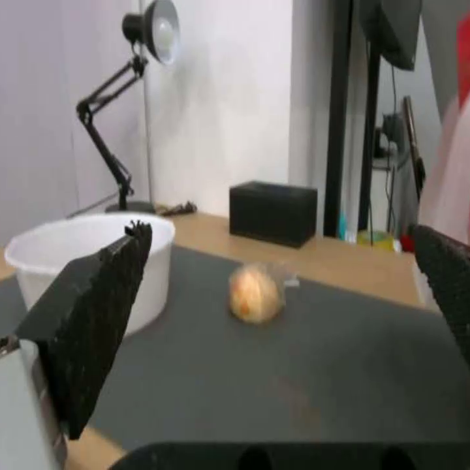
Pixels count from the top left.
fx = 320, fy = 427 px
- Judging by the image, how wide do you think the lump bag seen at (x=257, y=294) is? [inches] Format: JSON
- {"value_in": 3.4}
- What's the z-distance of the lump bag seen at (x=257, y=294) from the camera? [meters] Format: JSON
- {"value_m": 0.466}
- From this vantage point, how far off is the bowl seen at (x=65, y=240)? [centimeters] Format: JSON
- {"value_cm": 53.3}
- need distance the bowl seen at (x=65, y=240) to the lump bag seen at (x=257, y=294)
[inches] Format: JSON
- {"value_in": 13.2}
